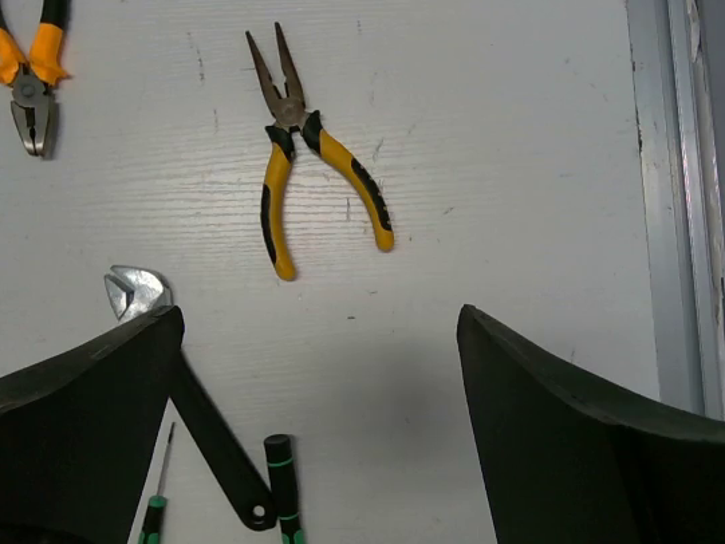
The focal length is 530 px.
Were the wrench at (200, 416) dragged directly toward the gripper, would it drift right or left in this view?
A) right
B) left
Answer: A
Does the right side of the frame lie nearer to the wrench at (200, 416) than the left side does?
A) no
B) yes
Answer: A
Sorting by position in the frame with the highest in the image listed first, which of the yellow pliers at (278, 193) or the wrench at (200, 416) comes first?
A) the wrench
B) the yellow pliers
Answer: B
